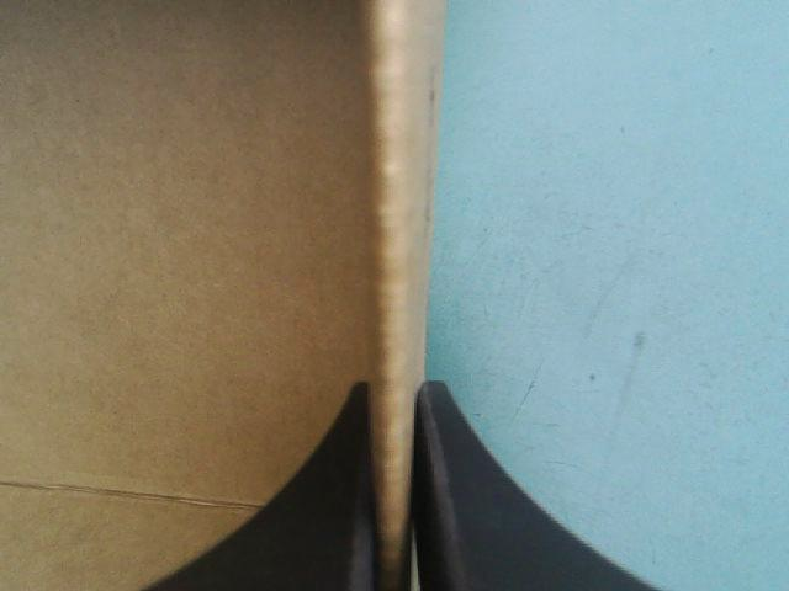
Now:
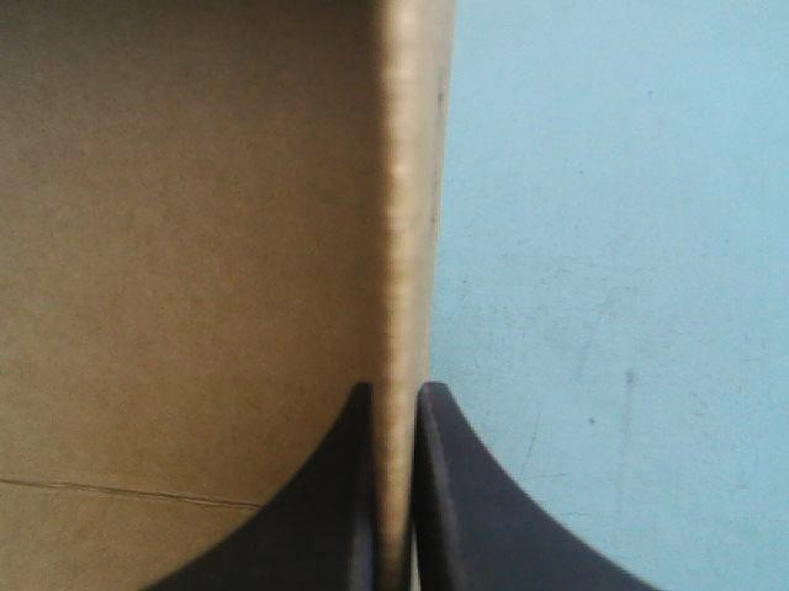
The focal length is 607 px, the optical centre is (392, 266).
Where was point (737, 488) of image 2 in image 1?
[735, 462]
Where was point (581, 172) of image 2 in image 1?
[622, 130]
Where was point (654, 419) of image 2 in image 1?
[657, 384]
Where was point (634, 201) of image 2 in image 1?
[674, 163]
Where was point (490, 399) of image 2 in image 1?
[493, 345]
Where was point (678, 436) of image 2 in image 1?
[680, 403]
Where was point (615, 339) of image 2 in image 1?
[630, 301]
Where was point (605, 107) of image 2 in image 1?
[659, 63]
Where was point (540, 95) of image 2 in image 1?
[591, 46]
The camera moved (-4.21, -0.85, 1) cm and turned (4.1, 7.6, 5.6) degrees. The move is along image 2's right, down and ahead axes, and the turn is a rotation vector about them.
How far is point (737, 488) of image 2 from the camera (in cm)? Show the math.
Same point in image 1: (735, 462)
Lens distortion: small
Without the rotation = (735, 462) rotated by (-4.1, -7.6, -5.6) degrees = (660, 467)
Shift in x = 660 - 737 = -77 px
Pixels from centre = 660 - 392 = 268 px
Depth = (focal length × move right - pixels from centre × move ahead) / shift = (607 × (-4.21) - 268 × 1) / (-77) = (-2555.47 - 268) / (-77) = -2823.47 / (-77) = 36.7 cm
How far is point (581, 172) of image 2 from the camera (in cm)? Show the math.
Same point in image 1: (622, 130)
Lens distortion: small
Without the rotation = (622, 130) rotated by (-4.1, -7.6, -5.6) degrees = (520, 162)
Shift in x = 520 - 581 = -61 px
Pixels from centre = 520 - 392 = 128 px
Depth = (focal length × move right - pixels from centre × move ahead) / shift = (607 × (-4.21) - 128 × 1) / (-61) = (-2555.47 - 128) / (-61) = -2683.47 / (-61) = 44.0 cm
